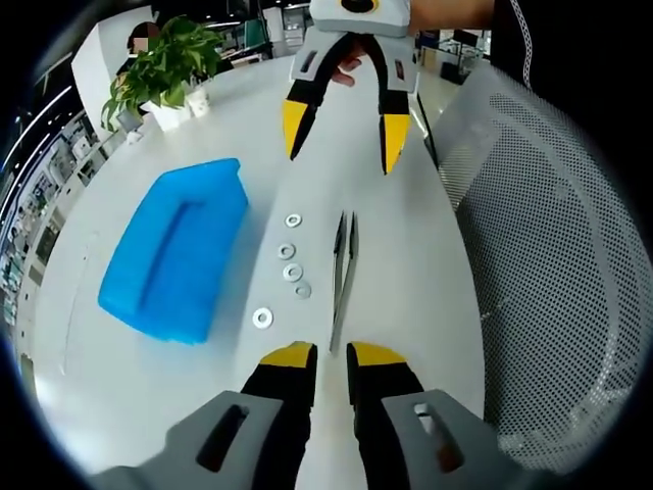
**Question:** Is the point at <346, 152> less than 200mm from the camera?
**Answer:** no

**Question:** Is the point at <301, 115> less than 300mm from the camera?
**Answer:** yes

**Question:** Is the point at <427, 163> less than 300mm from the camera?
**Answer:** yes

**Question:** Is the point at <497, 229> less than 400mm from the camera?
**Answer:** yes

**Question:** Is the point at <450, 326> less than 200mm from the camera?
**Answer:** yes

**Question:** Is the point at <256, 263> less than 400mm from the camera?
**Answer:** yes

